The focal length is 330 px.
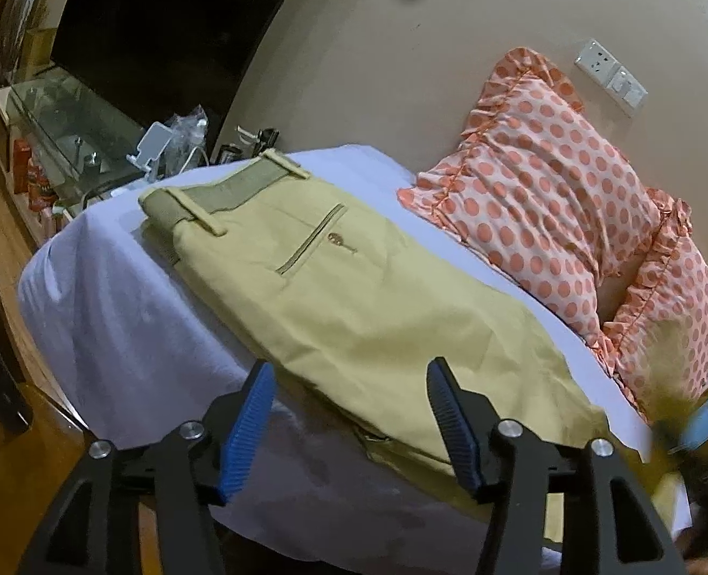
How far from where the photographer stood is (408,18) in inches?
20.88

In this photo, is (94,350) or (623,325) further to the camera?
(623,325)

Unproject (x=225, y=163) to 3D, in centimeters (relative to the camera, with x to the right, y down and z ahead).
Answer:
(-29.3, -28.4, 68.0)

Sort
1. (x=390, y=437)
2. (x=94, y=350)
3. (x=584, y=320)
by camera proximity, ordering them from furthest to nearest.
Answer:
1. (x=584, y=320)
2. (x=94, y=350)
3. (x=390, y=437)

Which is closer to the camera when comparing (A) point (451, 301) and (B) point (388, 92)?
(A) point (451, 301)

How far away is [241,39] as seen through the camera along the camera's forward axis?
492 mm

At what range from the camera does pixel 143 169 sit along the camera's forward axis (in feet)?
1.794

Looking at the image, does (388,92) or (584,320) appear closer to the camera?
(584,320)

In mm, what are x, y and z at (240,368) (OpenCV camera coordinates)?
(-58, 42, 159)

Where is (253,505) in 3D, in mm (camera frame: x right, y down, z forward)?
(-70, 152, 187)

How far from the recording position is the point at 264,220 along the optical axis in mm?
226

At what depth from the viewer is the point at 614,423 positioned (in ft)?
1.208

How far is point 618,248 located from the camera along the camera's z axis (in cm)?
51.6

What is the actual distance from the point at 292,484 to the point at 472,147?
0.575 meters

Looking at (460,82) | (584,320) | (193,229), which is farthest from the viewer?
(460,82)

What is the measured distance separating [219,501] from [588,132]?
0.716 metres

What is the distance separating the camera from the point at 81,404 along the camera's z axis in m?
0.239

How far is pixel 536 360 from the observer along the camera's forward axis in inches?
12.78

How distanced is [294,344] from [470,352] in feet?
0.474

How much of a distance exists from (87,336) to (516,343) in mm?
389

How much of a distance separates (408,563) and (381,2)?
2.956 feet

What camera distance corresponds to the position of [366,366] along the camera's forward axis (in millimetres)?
174

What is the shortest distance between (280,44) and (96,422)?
83.1cm
